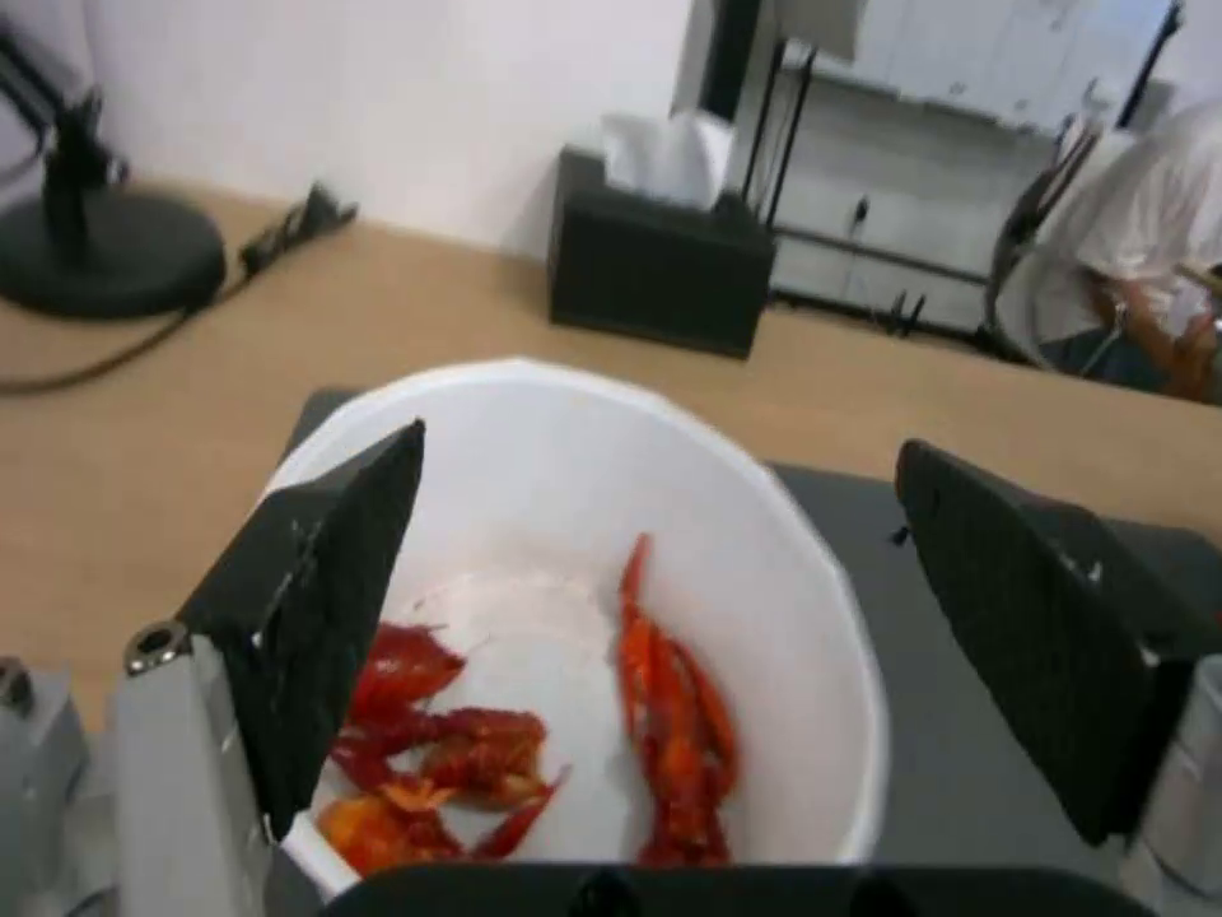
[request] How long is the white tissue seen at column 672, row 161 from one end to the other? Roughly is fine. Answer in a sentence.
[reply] Taking its longest dimension, the white tissue seen at column 672, row 161 measures about 117 millimetres.
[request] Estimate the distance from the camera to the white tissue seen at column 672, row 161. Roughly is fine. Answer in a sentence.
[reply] The depth of the white tissue seen at column 672, row 161 is 568 millimetres.
